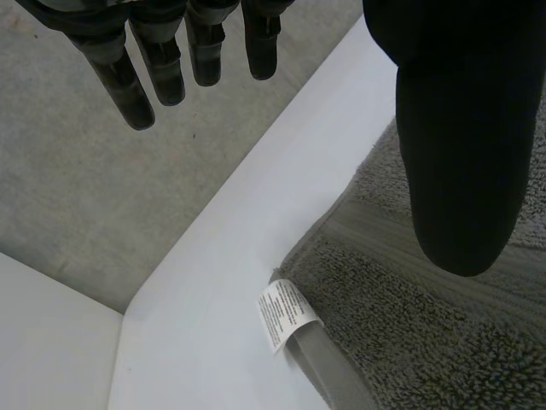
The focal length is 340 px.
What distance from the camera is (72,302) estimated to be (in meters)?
0.575

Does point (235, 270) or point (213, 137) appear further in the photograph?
point (213, 137)

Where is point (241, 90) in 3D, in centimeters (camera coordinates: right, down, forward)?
(-6.1, -22.1, 62.6)

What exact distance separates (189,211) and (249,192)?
176 millimetres

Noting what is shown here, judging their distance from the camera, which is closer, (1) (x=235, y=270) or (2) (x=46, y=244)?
(1) (x=235, y=270)

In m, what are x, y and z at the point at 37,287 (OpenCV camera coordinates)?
(-0.392, 0.132, 0.549)

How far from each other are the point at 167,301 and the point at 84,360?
0.461 ft

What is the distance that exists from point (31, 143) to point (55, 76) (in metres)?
0.117

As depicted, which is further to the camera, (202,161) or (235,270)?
(202,161)

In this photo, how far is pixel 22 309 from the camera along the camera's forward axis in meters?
0.491

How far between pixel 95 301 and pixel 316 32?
661 mm

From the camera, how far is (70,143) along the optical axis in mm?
561

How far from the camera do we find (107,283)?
0.638 metres

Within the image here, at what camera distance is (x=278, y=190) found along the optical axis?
0.457 meters

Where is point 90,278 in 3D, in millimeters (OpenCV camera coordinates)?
(-347, 134, 627)

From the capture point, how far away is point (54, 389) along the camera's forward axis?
16.33 inches

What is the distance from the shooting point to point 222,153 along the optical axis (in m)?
0.644

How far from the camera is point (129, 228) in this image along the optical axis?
2.053 ft

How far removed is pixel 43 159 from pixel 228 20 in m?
0.396

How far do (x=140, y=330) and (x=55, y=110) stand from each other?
38.2cm

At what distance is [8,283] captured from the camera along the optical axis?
0.516 m
